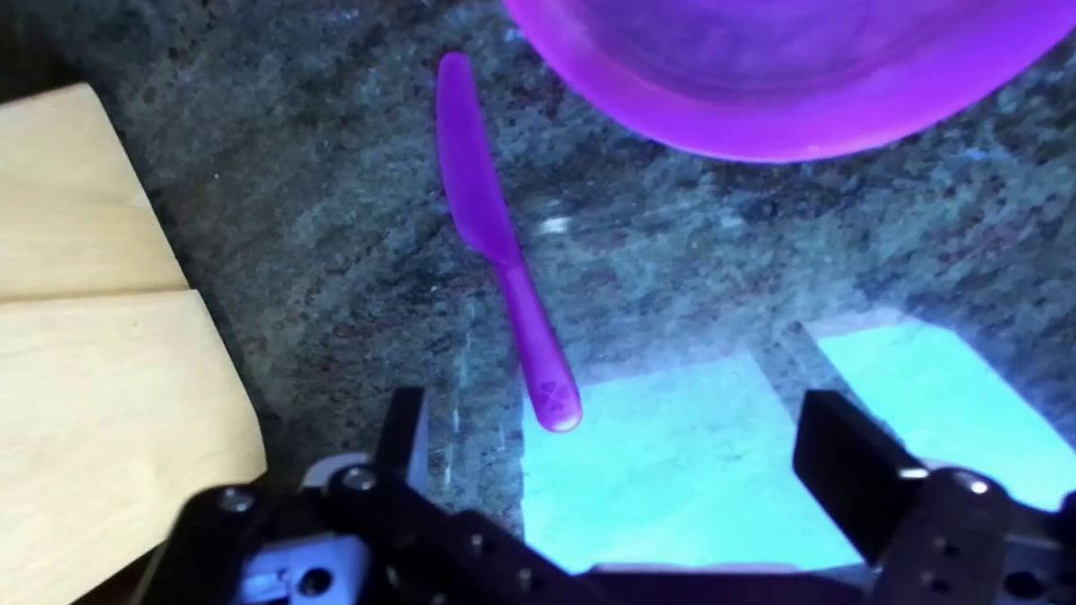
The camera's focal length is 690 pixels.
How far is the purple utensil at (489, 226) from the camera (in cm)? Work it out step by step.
Physical size ≈ 16.8 cm
Edge pixels: (438, 68), (557, 431)
Apparent size = √((557 − 438)² + (431 − 68)²) = 382 px
Depth = focal length × physical size / apparent size = 690 × 16.8 / 382 = 30.3 cm
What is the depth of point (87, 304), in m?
0.23
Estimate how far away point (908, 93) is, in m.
0.19
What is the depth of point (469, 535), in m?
0.09
